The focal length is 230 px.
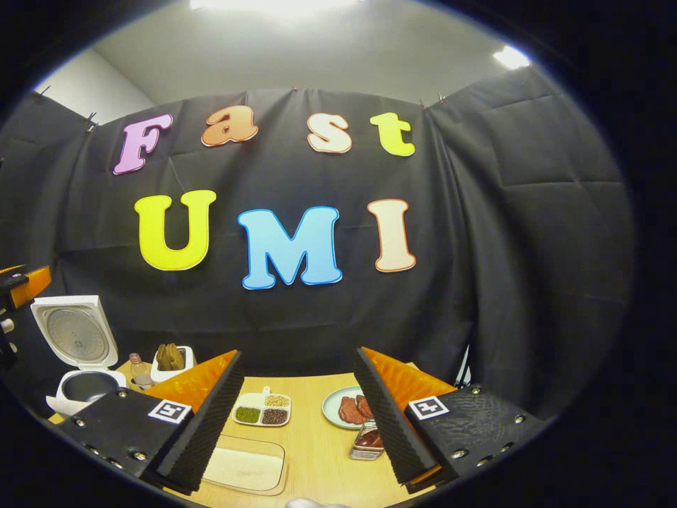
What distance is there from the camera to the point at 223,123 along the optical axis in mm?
691

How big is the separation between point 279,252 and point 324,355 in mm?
464

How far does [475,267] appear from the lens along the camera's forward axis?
805 mm

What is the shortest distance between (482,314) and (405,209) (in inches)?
22.29

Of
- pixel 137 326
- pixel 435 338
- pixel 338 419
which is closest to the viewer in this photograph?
pixel 338 419

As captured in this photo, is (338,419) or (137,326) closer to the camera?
(338,419)

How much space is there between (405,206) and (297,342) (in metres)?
0.73

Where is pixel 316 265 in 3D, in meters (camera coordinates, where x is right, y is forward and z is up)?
(-0.073, 0.775, -0.045)

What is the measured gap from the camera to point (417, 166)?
93.7 centimetres

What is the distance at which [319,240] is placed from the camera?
0.78 meters

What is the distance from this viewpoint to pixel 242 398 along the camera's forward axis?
19.09 inches

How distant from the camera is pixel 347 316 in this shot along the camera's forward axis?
2.613 feet

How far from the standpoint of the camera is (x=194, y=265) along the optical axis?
25.64 inches

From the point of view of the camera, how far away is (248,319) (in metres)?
0.70

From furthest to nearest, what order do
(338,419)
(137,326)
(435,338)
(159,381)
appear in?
(435,338) → (137,326) → (338,419) → (159,381)

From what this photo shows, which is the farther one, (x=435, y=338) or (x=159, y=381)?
(x=435, y=338)

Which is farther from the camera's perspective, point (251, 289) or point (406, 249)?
point (406, 249)

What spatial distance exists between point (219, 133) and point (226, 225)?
1.454ft

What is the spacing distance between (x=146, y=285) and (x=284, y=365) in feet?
2.04

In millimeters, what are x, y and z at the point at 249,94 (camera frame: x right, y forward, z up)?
(-355, 728, 840)

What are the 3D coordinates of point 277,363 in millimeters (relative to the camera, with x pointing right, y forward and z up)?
(-207, 721, -455)

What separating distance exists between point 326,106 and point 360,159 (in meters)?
0.35

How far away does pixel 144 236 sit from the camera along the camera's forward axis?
588 millimetres
